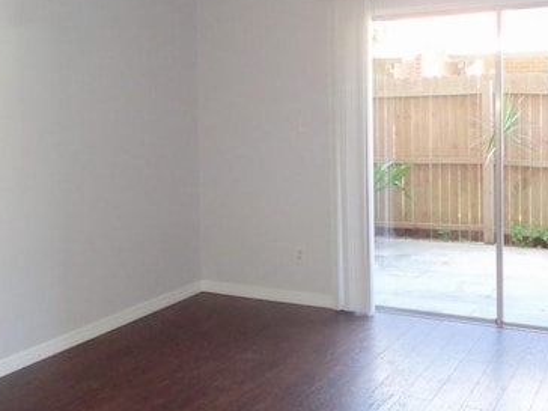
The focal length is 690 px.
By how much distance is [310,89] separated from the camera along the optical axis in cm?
466

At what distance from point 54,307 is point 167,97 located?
1.63 metres

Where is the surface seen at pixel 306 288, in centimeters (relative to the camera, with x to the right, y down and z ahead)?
(22, 57, 488)

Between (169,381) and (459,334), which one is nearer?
(169,381)

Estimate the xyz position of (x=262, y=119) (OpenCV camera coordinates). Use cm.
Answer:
(-8, -61, 487)

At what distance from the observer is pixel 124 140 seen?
439 centimetres

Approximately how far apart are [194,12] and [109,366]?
2595 mm

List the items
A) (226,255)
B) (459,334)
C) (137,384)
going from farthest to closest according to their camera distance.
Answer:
(226,255) > (459,334) > (137,384)

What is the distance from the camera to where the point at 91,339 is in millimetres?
4187

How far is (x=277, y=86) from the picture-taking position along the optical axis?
4783 millimetres

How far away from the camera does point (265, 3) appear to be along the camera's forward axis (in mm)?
4743

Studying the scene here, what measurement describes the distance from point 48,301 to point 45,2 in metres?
1.67

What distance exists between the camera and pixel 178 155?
492 centimetres

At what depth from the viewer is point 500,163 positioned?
427 centimetres

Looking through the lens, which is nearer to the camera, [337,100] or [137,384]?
[137,384]

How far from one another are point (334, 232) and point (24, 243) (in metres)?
1.99

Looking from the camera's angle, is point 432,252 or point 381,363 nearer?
point 381,363

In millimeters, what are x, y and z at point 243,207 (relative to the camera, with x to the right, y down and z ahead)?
(-224, 7, 5040)

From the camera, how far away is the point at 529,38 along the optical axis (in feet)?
13.5

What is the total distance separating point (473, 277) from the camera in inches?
180

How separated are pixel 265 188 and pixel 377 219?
0.81 m

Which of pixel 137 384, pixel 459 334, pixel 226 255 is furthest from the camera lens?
pixel 226 255

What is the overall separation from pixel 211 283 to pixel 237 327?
894 mm
